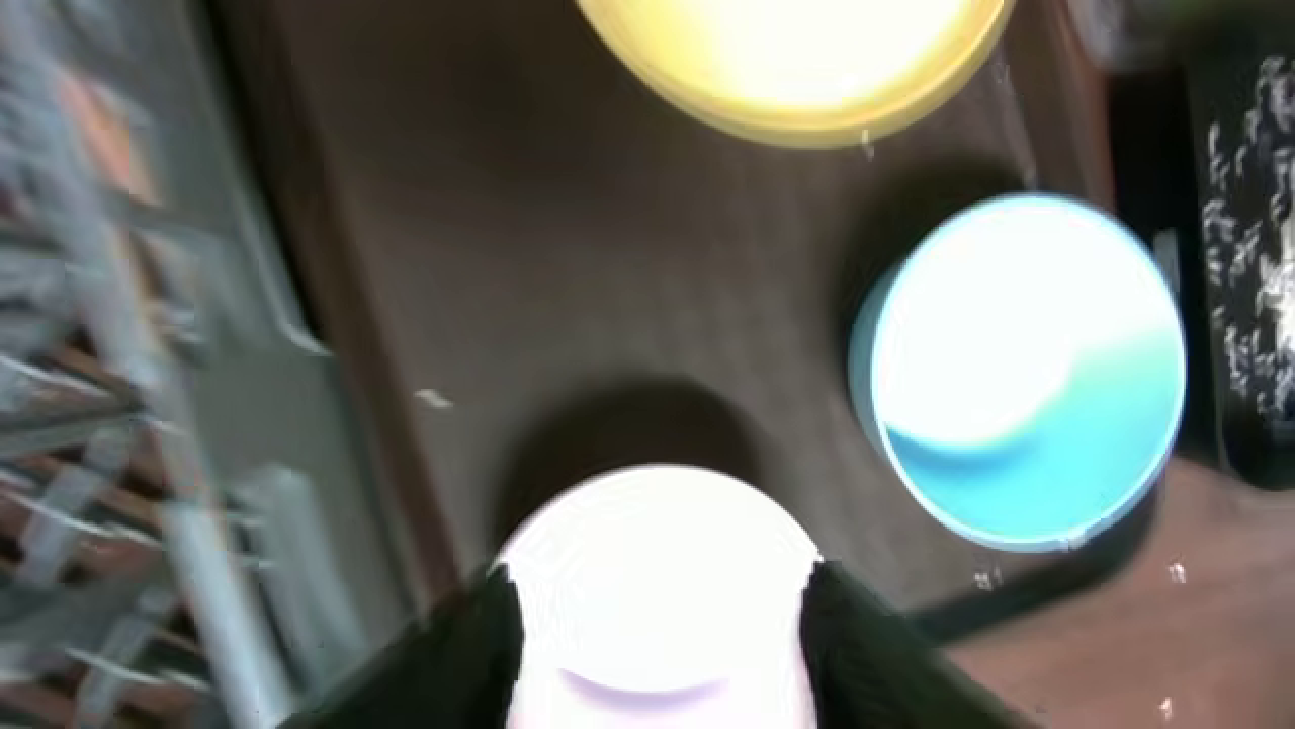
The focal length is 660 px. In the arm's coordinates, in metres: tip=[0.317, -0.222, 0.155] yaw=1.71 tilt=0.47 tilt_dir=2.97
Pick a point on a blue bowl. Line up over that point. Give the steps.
Blue bowl: pixel (1018, 361)
Where the gripper would land: (586, 451)
Offset right in the picture ≈ 0.175 m
Offset up in the picture ≈ 0.035 m
Picture right, in the arm's axes = (cos(yaw), sin(yaw)) = (cos(1.71), sin(1.71)) = (-0.139, 0.990)
Picture up, in the arm's axes = (-sin(yaw), cos(yaw)) = (-0.990, -0.139)
Move = offset right × picture right + offset up × picture up = 0.175 × (-0.139, 0.990) + 0.035 × (-0.990, -0.139) = (-0.059, 0.168) m
Target = tip + move = (0.317, -0.222) + (-0.059, 0.168) = (0.258, -0.054) m
Length of the move = √((-0.059)² + 0.168²) = 0.178 m
Lined up to begin with (within 0.02 m)? 0.178 ≥ 0.02, so no
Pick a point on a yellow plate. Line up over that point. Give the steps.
Yellow plate: pixel (798, 71)
Where the gripper would land: (586, 451)
Offset right in the picture ≈ 0.080 m
Offset up in the picture ≈ 0.147 m
Picture right, in the arm's axes = (cos(yaw), sin(yaw)) = (cos(1.71), sin(1.71)) = (-0.139, 0.990)
Picture up, in the arm's axes = (-sin(yaw), cos(yaw)) = (-0.990, -0.139)
Move = offset right × picture right + offset up × picture up = 0.080 × (-0.139, 0.990) + 0.147 × (-0.990, -0.139) = (-0.157, 0.059) m
Target = tip + move = (0.317, -0.222) + (-0.157, 0.059) = (0.160, -0.163) m
Length of the move = √((-0.157)² + 0.059²) = 0.168 m
Lined up to begin with (within 0.02 m)? 0.168 ≥ 0.02, so no
